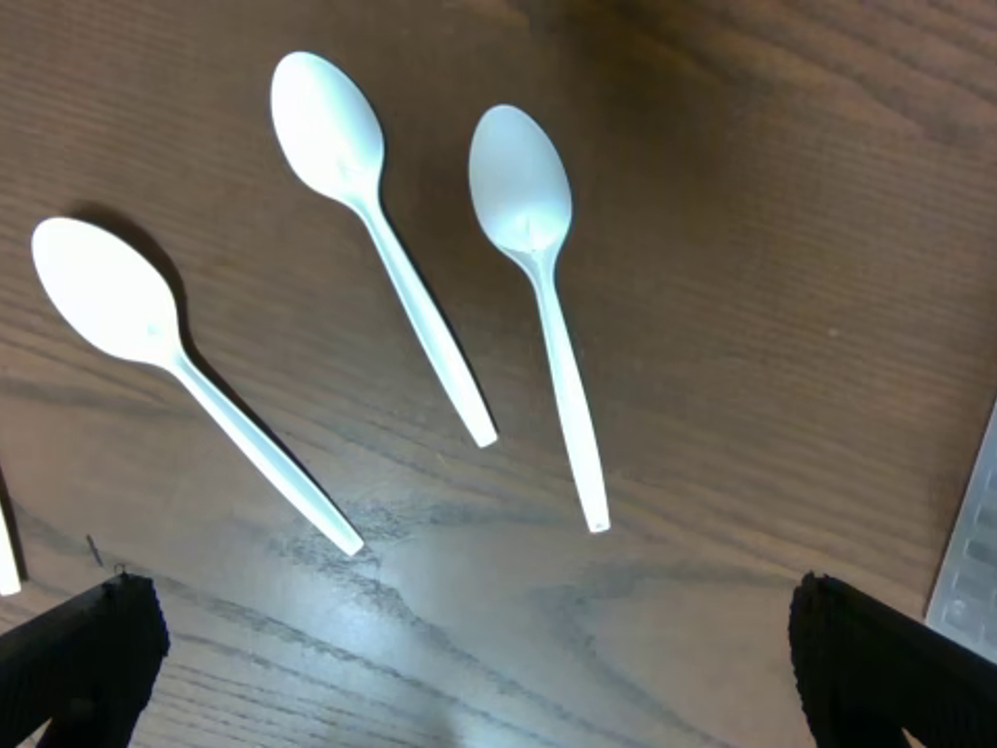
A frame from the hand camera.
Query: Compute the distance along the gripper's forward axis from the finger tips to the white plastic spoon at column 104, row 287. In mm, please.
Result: 173 mm forward.
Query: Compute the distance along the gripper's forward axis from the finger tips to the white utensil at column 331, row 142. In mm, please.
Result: 198 mm forward.
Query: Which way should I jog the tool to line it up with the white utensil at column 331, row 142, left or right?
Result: Easy: left.
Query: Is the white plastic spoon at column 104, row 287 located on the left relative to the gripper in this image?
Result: Yes.
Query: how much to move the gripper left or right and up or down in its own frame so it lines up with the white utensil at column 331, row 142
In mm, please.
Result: Move 52 mm left and 39 mm up.
